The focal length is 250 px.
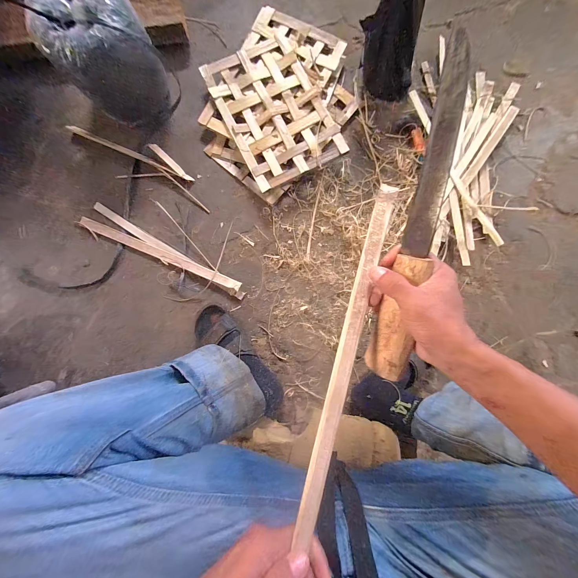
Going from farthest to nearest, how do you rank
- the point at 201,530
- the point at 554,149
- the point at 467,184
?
the point at 554,149
the point at 467,184
the point at 201,530

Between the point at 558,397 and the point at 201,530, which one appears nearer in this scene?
the point at 558,397

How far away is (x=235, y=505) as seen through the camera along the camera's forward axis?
27.1 centimetres

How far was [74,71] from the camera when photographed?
452 millimetres

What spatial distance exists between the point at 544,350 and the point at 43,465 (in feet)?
3.05

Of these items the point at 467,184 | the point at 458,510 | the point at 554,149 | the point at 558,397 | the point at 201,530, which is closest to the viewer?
the point at 558,397

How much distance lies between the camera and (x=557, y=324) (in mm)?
612

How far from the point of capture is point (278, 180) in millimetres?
570

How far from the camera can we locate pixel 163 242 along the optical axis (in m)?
0.60

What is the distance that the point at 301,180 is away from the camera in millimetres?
606

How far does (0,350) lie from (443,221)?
1097mm

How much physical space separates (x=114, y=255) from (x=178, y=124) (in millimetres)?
350

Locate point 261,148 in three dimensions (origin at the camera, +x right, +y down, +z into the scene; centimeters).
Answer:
(-6.5, -32.8, 57.6)

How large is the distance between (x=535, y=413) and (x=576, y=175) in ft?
2.67

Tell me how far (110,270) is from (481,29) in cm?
116.2

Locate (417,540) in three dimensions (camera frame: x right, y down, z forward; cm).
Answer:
(15.1, 29.5, 28.9)

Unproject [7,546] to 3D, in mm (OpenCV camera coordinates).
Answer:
(-209, 192, 183)

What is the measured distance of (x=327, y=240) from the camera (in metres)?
0.61

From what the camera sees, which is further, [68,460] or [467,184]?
[467,184]

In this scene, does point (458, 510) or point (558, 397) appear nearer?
point (558, 397)

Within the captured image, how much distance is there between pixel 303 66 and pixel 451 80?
530 mm

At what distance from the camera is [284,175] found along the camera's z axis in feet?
1.88

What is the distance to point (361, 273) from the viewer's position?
262 millimetres
